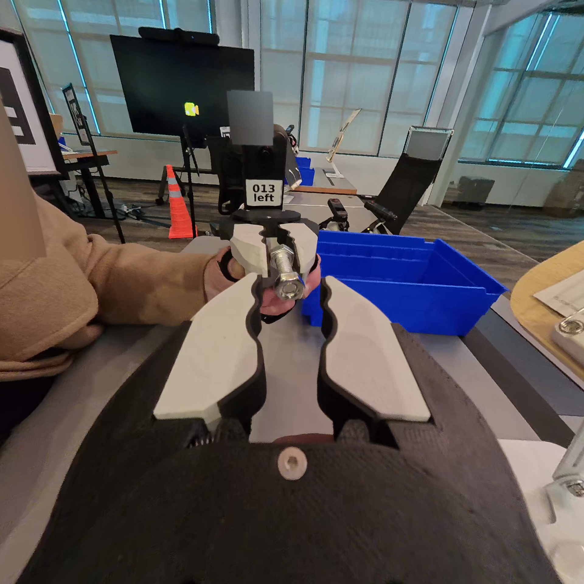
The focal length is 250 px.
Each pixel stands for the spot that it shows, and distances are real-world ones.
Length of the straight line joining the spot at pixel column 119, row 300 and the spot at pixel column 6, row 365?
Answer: Somewhere around 140 mm.
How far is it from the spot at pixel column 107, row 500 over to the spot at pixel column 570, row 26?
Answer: It comes to 6869 mm.
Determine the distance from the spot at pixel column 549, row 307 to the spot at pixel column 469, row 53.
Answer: Approximately 5600 mm.
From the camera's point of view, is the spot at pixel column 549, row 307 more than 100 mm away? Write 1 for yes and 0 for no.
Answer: 1
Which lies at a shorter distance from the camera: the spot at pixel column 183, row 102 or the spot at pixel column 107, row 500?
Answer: The spot at pixel column 107, row 500 is nearer the lens.
